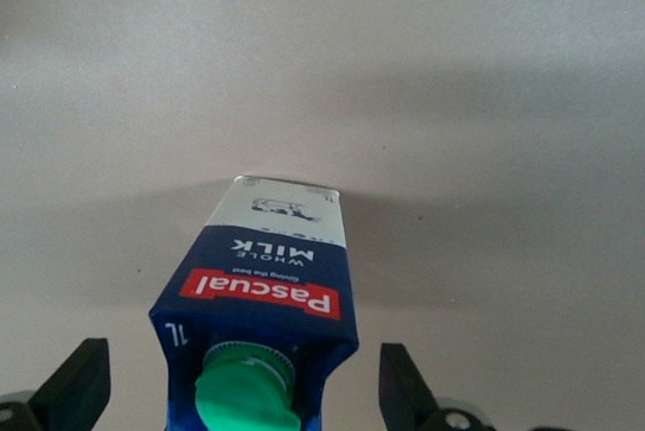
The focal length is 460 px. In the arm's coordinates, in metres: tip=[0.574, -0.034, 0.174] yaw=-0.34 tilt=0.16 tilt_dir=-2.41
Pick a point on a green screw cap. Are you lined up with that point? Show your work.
Green screw cap: pixel (243, 400)
Going straight down, the gripper lands at: (245, 367)
Error right in the picture ~ 0.002 m
Error up in the picture ~ 0.002 m
Picture right, in the arm's axes = (cos(yaw), sin(yaw)) = (cos(-0.34), sin(-0.34)) = (0.943, -0.333)
Picture up, in the arm's axes = (-sin(yaw), cos(yaw)) = (0.333, 0.943)
Move = error right * picture right + error up * picture up = 0.002 * (0.943, -0.333) + 0.002 * (0.333, 0.943) = (0.003, 0.001) m
Goal = tip + move = (0.574, -0.034) + (0.003, 0.001) = (0.577, -0.033) m
Length of the move = sqrt(0.003**2 + 0.001**2) = 0.003 m
Lined up (within 0.02 m)? 0.003 < 0.02, so yes
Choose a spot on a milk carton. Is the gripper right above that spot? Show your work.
Milk carton: pixel (260, 308)
Going straight down, the gripper lands at: (245, 367)
Error right in the picture ~ 0.005 m
Error up in the picture ~ 0.024 m
Picture right, in the arm's axes = (cos(yaw), sin(yaw)) = (cos(-0.34), sin(-0.34)) = (0.943, -0.333)
Picture up, in the arm's axes = (-sin(yaw), cos(yaw)) = (0.333, 0.943)
Move = error right * picture right + error up * picture up = 0.005 * (0.943, -0.333) + 0.024 * (0.333, 0.943) = (0.013, 0.021) m
Goal = tip + move = (0.574, -0.034) + (0.013, 0.021) = (0.587, -0.013) m
Length of the move = sqrt(0.013**2 + 0.021**2) = 0.025 m
Lined up (within 0.02 m)? 0.025 >= 0.02, so no
